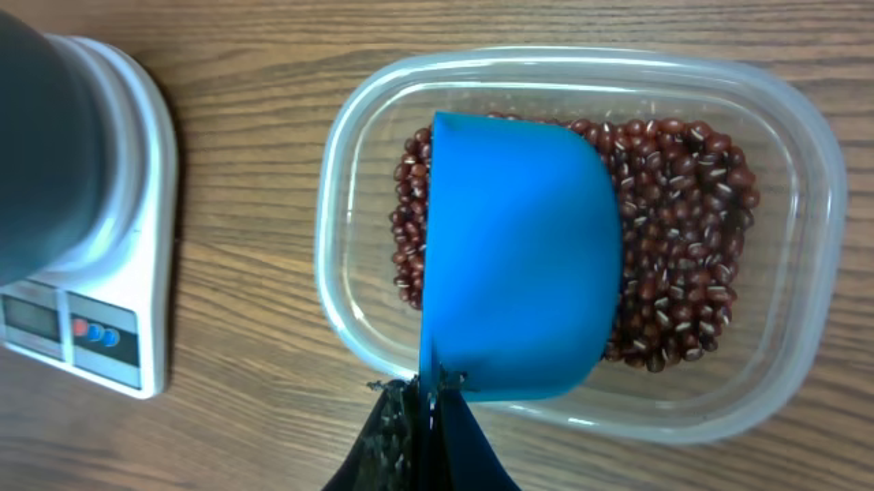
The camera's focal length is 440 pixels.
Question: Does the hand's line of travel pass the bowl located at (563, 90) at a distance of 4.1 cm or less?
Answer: No

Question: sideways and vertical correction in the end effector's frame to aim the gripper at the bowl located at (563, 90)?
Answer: It's 4.3 cm to the right and 5.6 cm up in the gripper's frame.

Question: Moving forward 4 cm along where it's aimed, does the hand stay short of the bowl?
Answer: Yes

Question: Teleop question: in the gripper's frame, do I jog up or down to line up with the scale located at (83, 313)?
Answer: Move the gripper down.

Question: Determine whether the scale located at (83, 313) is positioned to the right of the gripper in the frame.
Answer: No

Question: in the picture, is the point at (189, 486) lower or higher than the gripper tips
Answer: The point at (189, 486) is lower in the picture.

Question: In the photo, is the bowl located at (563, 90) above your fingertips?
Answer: Yes.

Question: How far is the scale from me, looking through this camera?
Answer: It's about 28.8 cm away.

